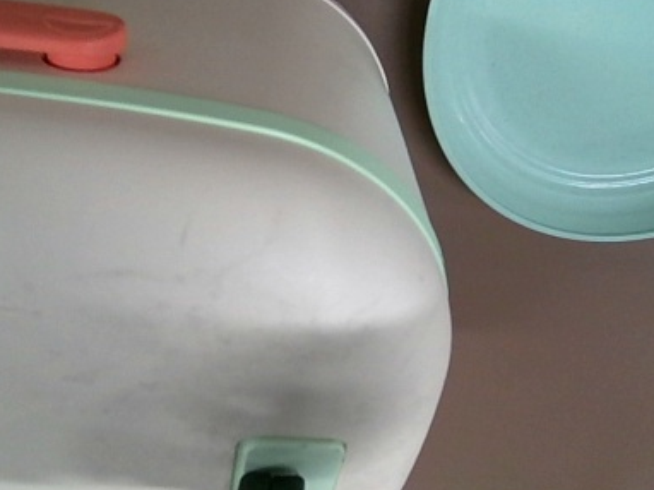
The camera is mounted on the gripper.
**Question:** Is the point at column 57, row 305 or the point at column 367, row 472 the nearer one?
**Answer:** The point at column 57, row 305

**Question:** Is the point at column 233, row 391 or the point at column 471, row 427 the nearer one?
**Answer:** The point at column 233, row 391

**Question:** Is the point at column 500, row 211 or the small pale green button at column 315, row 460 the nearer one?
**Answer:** The small pale green button at column 315, row 460

